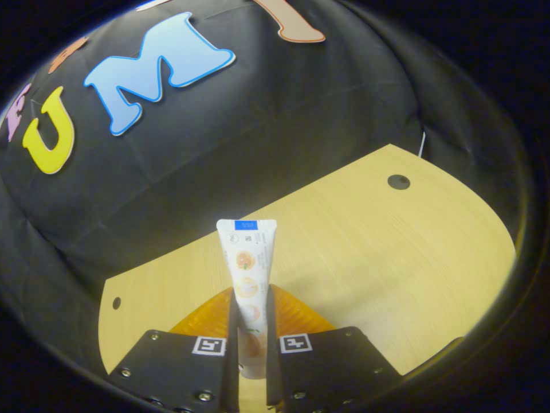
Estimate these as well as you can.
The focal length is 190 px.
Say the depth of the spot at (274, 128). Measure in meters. 0.376
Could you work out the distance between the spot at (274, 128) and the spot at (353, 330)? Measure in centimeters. 41.0
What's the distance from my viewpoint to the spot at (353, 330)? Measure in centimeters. 6.7
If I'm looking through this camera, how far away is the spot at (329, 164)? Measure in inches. 18.4
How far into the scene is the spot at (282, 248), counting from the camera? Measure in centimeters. 34.6
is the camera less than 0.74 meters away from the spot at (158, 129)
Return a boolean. true
